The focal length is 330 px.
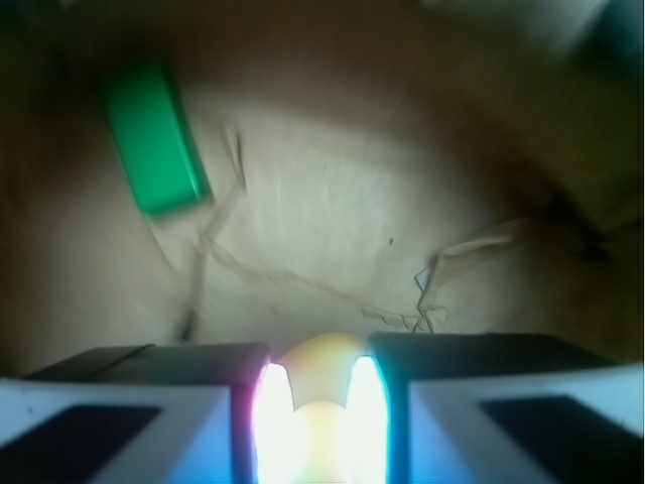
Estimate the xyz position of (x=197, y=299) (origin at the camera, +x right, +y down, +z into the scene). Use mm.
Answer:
(-51, 24, 153)

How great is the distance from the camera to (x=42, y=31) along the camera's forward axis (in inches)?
4.48

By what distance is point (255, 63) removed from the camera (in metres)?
0.144

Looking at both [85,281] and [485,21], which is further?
[85,281]

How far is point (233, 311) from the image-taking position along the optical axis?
0.506 ft

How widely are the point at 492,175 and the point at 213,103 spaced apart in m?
0.135

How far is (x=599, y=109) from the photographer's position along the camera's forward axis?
0.227ft

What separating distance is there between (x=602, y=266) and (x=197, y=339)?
0.572 feet

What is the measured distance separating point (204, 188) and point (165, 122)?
0.104 feet

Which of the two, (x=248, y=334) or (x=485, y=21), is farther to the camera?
(x=248, y=334)

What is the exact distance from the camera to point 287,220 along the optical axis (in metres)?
0.156

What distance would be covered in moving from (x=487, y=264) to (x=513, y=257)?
13 millimetres

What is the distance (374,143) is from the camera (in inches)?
6.08

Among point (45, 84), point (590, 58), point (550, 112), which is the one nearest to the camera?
point (590, 58)

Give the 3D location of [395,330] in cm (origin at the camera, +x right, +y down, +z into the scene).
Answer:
(4.2, 3.9, 15.4)

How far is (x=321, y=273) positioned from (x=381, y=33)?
0.327ft

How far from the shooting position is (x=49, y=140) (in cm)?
15.2

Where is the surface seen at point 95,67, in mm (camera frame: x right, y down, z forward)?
(-97, -83, 144)

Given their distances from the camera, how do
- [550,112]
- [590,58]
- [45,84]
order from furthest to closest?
[45,84] → [550,112] → [590,58]

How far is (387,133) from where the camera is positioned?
6.00 inches

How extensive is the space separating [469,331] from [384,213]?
6.8 cm

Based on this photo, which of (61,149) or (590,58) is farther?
(61,149)

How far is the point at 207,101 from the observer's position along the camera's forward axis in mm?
154
